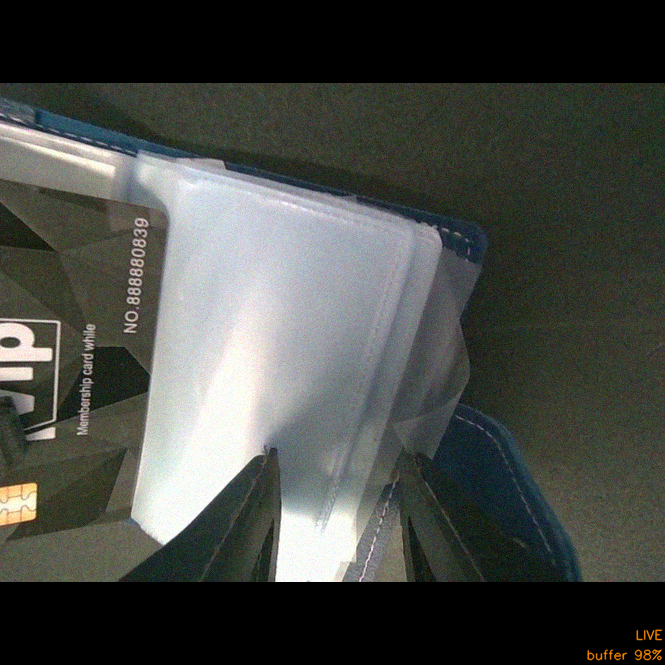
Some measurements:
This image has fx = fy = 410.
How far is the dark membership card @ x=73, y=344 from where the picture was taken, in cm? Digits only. 9.1
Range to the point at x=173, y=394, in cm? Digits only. 10.2
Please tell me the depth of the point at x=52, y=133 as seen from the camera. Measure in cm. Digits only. 8.8
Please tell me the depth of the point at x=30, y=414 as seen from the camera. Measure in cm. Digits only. 8.9
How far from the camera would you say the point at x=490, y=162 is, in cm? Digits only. 8.8
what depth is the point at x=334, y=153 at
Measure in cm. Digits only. 9.2
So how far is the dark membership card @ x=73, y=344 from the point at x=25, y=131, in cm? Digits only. 4.7
